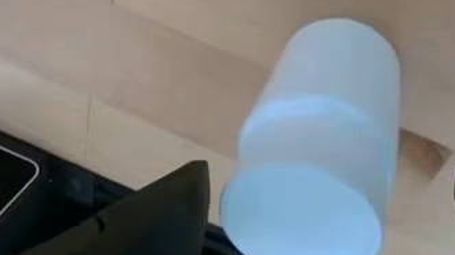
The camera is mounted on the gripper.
<question>How far does the camera sit from the pill bottle?</question>
<answer>9.0 centimetres</answer>
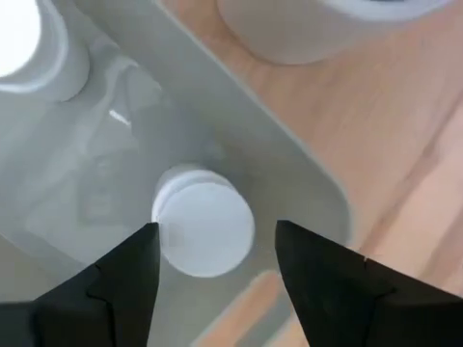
<question>How far does the camera sit from the white pill bottle located at [204, 224]?</question>
<answer>11.1 centimetres</answer>
